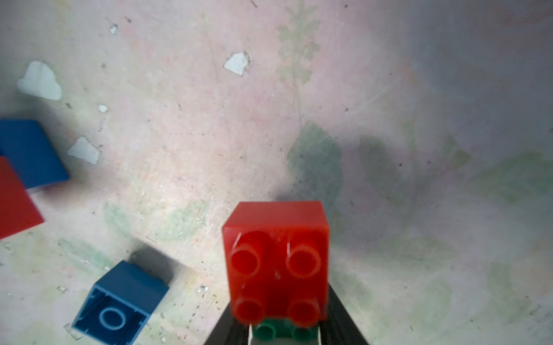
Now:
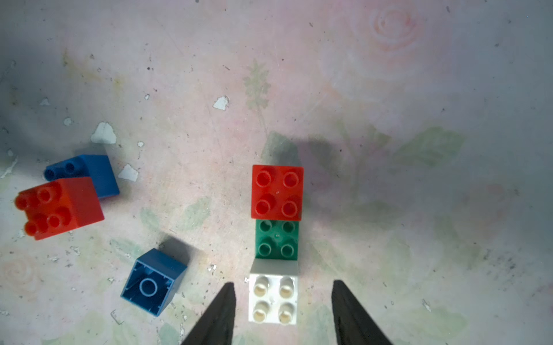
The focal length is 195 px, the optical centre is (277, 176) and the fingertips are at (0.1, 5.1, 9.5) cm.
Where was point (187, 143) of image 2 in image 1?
[178, 119]
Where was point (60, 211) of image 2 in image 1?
out of view
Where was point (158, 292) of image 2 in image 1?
[126, 327]
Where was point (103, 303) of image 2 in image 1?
[53, 314]
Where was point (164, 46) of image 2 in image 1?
out of view
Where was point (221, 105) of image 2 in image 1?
[236, 67]
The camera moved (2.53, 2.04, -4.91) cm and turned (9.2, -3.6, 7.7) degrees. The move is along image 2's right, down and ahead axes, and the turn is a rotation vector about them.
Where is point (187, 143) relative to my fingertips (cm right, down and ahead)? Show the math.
Same point in image 1: (178, 119)
Lens distortion: small
Corrected for the turn = (178, 119) rotated by (-9.2, 3.6, -7.7) degrees = (191, 165)
Parallax in y = 165 - 143 = 22 px
Pixels from centre = 165 - 176 = -11 px
Depth = (focal length * move down - pixels from centre * move ahead) / parallax = (195 * 2.04 - (-11) * (-4.91)) / 22 = (397.8 - 54.01) / 22 = 343.79 / 22 = 15.6 cm
Right of the camera = (x - centre x) * depth / focal length = (187 - 277) * 15.6 / 195 = -7.2 cm
Down from the camera = (y - centre y) * depth / focal length = (143 - 176) * 15.6 / 195 = -2.6 cm
From the fingertips = (right, down, depth) - fingertips = (-7.2, -2.6, 15.6) - (0.1, 5.1, 9.5) = (-7.3, -7.7, 6.1) cm
If I closed now, would that point be between the fingertips? no
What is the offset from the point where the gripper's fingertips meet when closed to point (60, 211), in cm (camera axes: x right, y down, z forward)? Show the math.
Same point in image 1: out of view, so can't triangulate
Depth ≈ 11.8 cm
Right of the camera = (x - centre x) * depth / focal length = (60 - 277) * 11.8 / 195 = -13.1 cm
Down from the camera = (y - centre y) * depth / focal length = (211 - 176) * 11.8 / 195 = 2.1 cm
From the fingertips = (right, down, depth) - fingertips = (-13.1, 2.1, 11.8) - (0.1, 5.1, 9.5) = (-13.2, -3.0, 2.3) cm
If I closed now, would that point be between the fingertips? no
